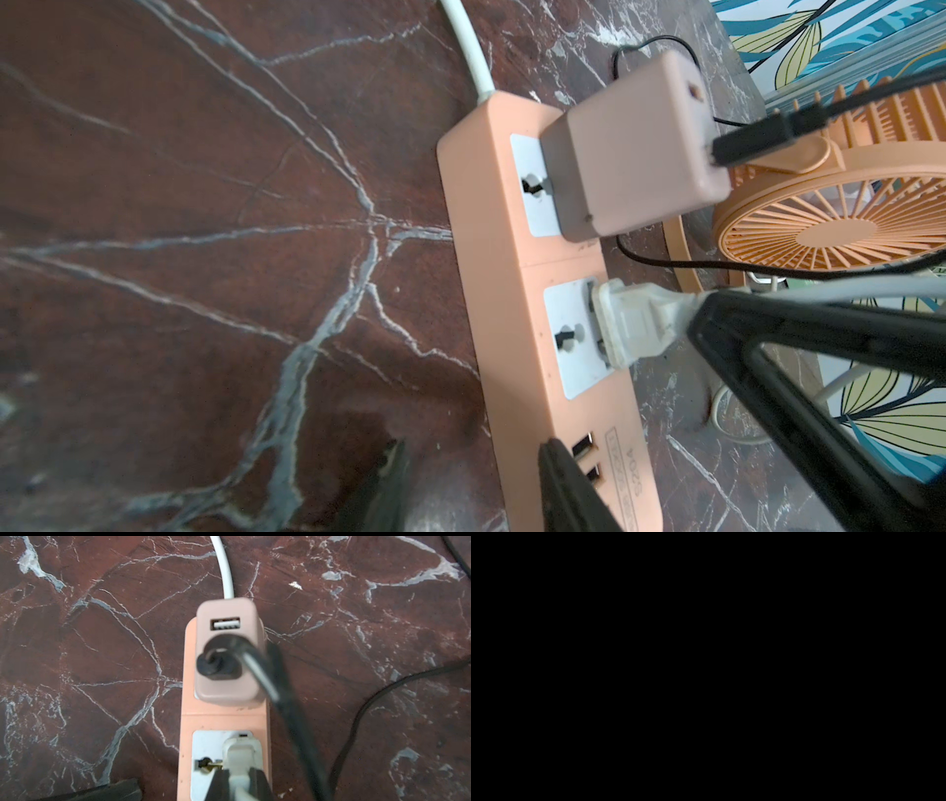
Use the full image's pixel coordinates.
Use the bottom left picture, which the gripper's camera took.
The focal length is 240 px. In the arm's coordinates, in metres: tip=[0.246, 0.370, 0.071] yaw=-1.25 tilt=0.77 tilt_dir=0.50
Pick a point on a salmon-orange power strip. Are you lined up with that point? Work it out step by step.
Salmon-orange power strip: pixel (186, 730)
Going straight down, the gripper lands at: (239, 782)
Error right in the image ≈ -0.037 m
Error up in the image ≈ 0.016 m
Image right, in the arm's axes = (cos(yaw), sin(yaw)) = (cos(-1.25), sin(-1.25)) = (0.315, -0.949)
Image up, in the arm's axes = (-sin(yaw), cos(yaw)) = (0.949, 0.315)
Move = error right × image right + error up × image up = -0.037 × (0.315, -0.949) + 0.016 × (0.949, 0.315) = (0.004, 0.040) m
New position = tip + move = (0.246, 0.370) + (0.004, 0.040) = (0.250, 0.410) m
Distance to move = √(0.004² + 0.040²) = 0.040 m
Lined up (within 0.02 m)? 0.040 ≥ 0.02, so no
